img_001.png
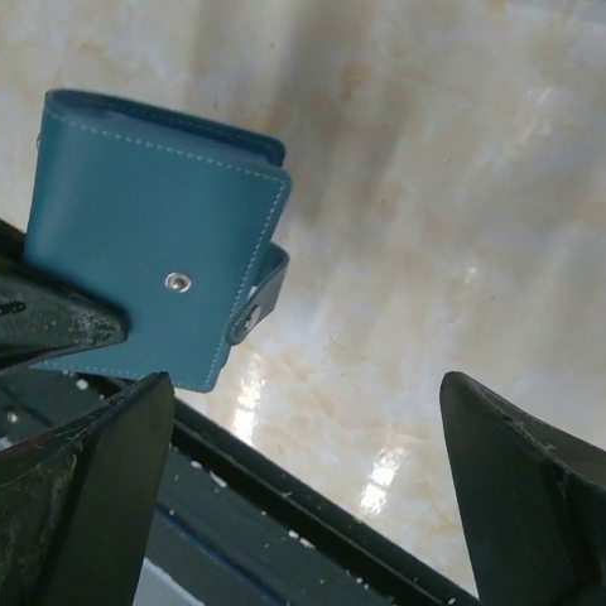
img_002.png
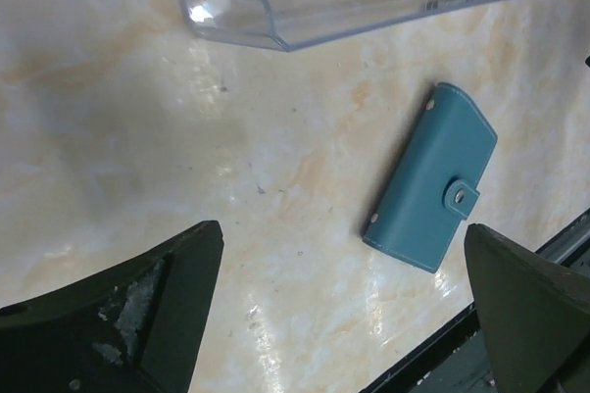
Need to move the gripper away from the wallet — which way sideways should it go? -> left
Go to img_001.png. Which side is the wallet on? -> left
